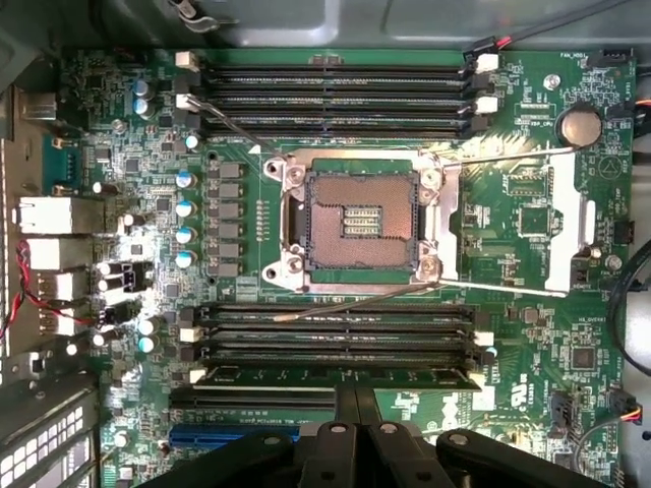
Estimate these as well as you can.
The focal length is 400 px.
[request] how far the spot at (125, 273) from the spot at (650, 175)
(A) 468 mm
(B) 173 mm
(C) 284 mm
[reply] C
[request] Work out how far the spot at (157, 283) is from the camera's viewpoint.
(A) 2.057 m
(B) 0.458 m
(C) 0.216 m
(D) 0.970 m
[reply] C
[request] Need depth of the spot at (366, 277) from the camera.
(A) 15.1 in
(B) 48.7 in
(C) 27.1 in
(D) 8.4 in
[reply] D
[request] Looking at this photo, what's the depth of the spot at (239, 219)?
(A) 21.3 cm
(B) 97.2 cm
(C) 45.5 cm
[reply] A
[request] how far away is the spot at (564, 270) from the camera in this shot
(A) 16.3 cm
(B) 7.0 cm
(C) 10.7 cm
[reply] A
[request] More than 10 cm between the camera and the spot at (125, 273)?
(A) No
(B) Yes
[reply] B
